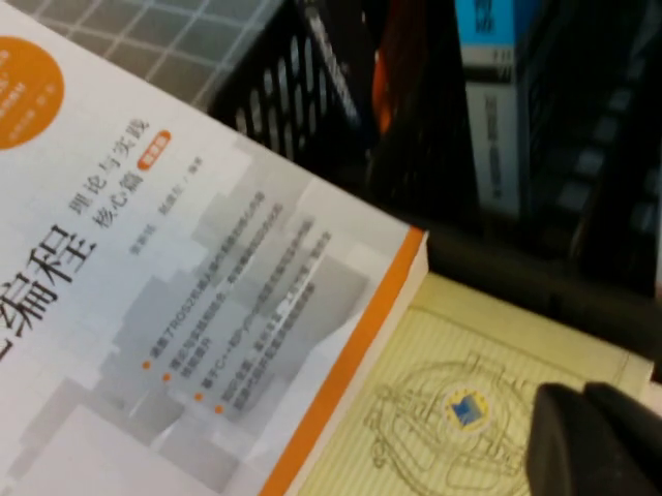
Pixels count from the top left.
distance from camera to the surface at (x=521, y=317): 24.7 centimetres.
camera depth of the surface at (x=564, y=340): 23.9 centimetres.
the yellow-green book located at (x=455, y=413) z distance from camera: 23.3 centimetres.
